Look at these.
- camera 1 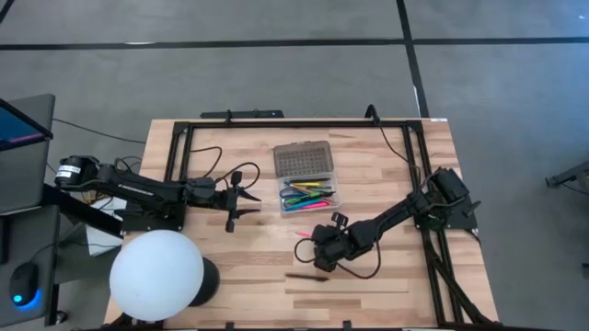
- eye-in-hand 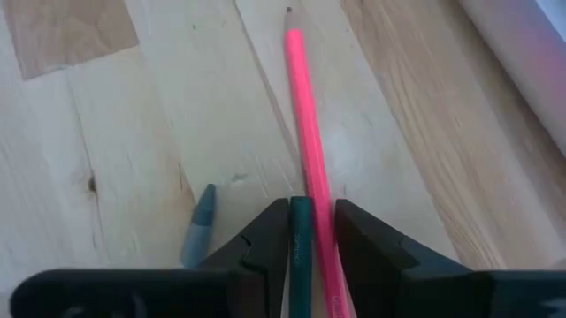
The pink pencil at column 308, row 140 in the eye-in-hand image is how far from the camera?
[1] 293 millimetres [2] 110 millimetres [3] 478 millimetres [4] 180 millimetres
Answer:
2
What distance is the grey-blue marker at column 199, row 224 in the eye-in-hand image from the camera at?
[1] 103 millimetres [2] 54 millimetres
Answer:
1
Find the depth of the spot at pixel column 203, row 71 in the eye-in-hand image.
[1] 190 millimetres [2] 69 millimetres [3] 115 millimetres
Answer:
3
